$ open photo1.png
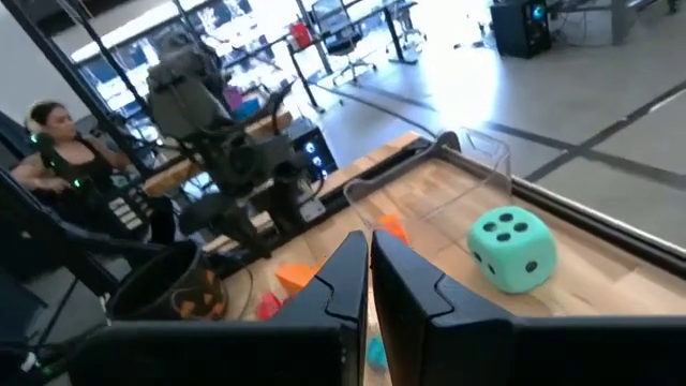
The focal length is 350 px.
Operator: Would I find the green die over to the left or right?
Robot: Right
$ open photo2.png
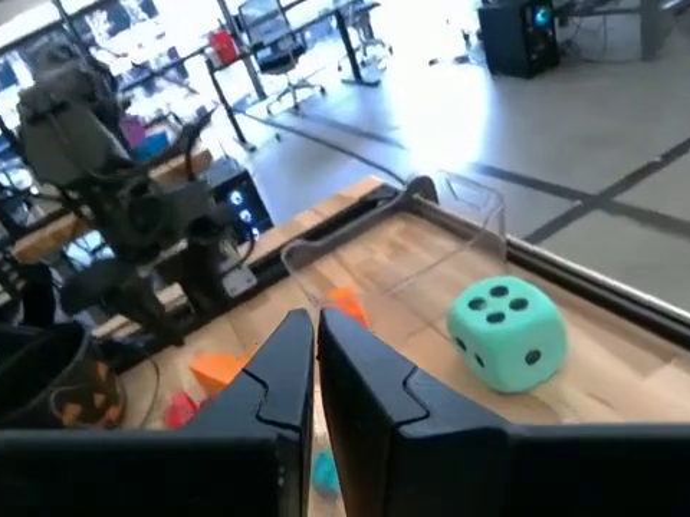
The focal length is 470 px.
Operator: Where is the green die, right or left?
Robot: Right
